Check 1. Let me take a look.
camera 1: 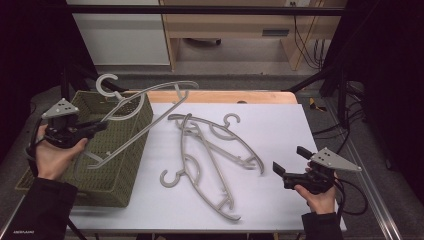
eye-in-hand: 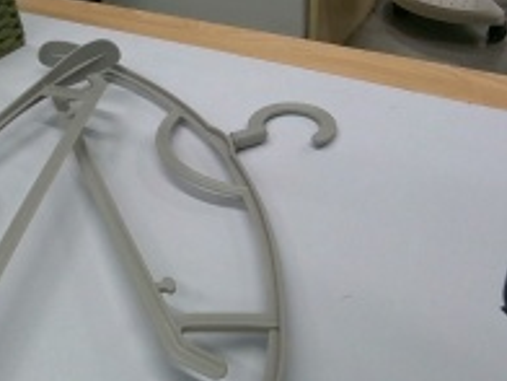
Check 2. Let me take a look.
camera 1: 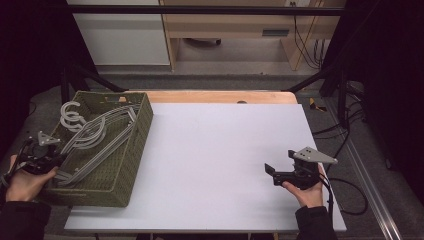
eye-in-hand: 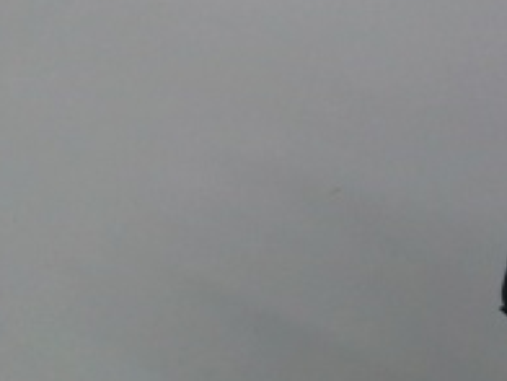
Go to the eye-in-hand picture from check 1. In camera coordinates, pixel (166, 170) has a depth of 39.3 cm.
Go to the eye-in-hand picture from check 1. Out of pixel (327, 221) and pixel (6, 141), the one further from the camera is pixel (6, 141).
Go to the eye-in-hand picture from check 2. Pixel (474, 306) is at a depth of 21.9 cm.
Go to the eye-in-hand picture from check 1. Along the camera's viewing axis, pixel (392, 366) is 27.3 cm out.
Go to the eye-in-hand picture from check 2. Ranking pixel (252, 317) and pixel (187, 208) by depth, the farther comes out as pixel (187, 208).
